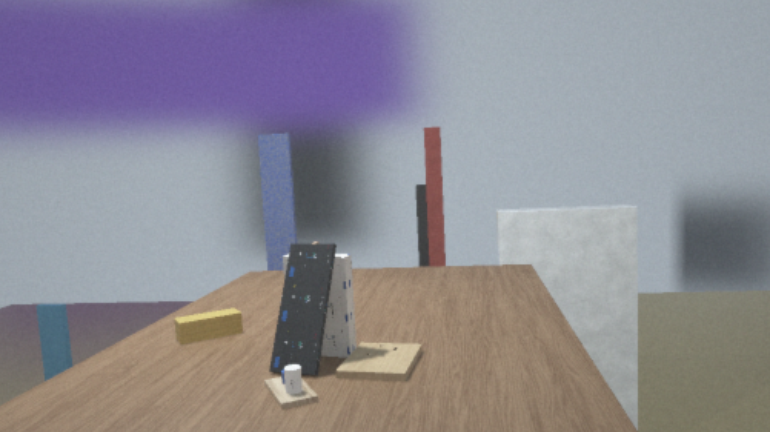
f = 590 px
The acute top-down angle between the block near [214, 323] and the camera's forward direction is 60°.
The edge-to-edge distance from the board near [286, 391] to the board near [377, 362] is 5.8 centimetres.
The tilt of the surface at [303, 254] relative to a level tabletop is 62°.
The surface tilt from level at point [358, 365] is 2°.
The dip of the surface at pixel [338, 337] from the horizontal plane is 90°.
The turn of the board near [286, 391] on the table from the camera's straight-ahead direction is 24°.
